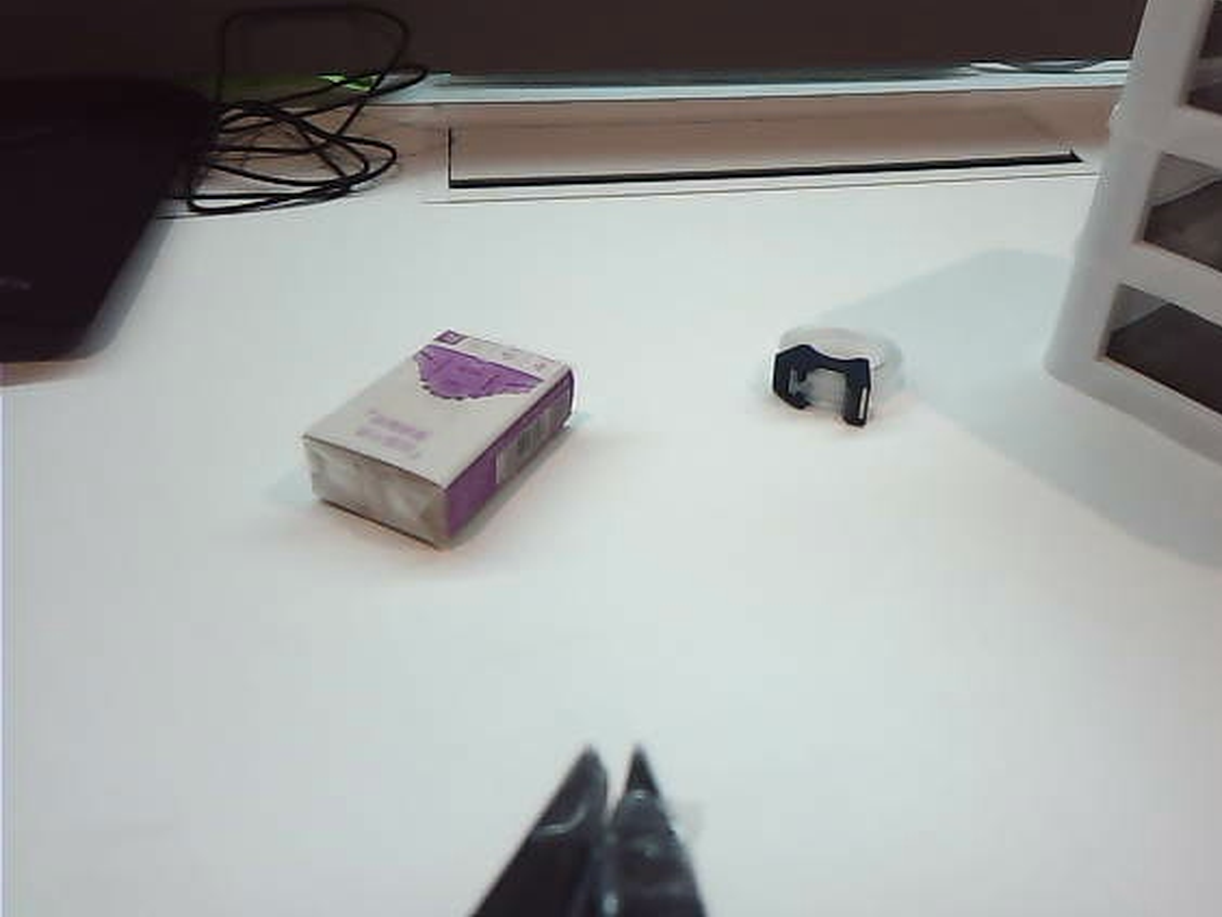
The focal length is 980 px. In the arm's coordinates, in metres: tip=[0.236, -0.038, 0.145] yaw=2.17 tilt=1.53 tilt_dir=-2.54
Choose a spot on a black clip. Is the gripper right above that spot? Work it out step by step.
Black clip: pixel (802, 358)
Where the gripper would land: below the image
Offset right in the image ≈ 0.044 m
Offset up in the image ≈ 0.269 m
Image right, in the arm's axes = (cos(yaw), sin(yaw)) = (cos(2.17), sin(2.17)) = (-0.564, 0.826)
Image up, in the arm's axes = (-sin(yaw), cos(yaw)) = (-0.826, -0.564)
Move = offset right × image right + offset up × image up = 0.044 × (-0.564, 0.826) + 0.269 × (-0.826, -0.564) = (-0.247, -0.115) m
Target = tip + move = (0.236, -0.038) + (-0.247, -0.115) = (-0.011, -0.153) m
Distance to move = √((-0.247)² + (-0.115)²) = 0.272 m
Lined up (within 0.02 m)? 0.272 ≥ 0.02, so no
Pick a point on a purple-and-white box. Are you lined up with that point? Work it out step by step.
Purple-and-white box: pixel (417, 451)
Where the gripper would land: below the image
Offset right in the image ≈ -0.081 m
Offset up in the image ≈ 0.188 m
Image right, in the arm's axes = (cos(yaw), sin(yaw)) = (cos(2.17), sin(2.17)) = (-0.564, 0.826)
Image up, in the arm's axes = (-sin(yaw), cos(yaw)) = (-0.826, -0.564)
Move = offset right × image right + offset up × image up = -0.081 × (-0.564, 0.826) + 0.188 × (-0.826, -0.564) = (-0.110, -0.173) m
Target = tip + move = (0.236, -0.038) + (-0.110, -0.173) = (0.126, -0.211) m
Distance to move = √((-0.110)² + (-0.173)²) = 0.205 m
Lined up (within 0.02 m)? 0.205 ≥ 0.02, so no
